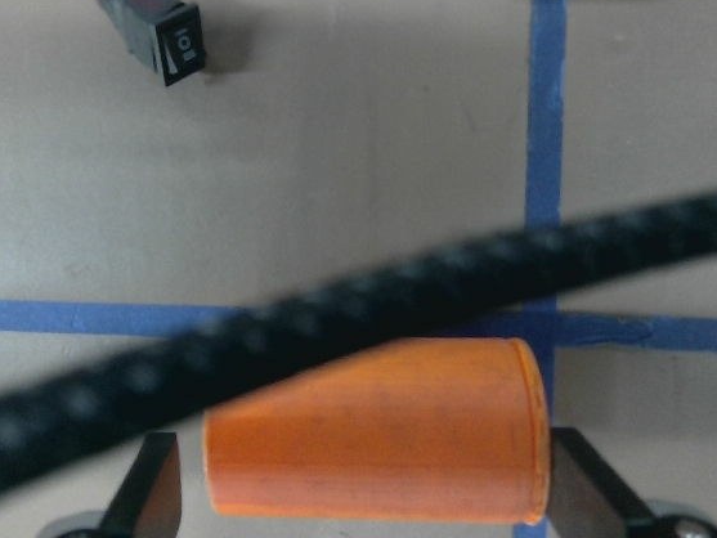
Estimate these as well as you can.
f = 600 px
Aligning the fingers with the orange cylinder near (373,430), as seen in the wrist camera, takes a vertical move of 1.1 cm up.
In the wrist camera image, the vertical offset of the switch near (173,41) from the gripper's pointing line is 10.8 cm up.
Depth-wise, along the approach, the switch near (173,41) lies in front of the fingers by 1.4 cm.
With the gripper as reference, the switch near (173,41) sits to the left.
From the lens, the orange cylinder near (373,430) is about 14.3 cm away.
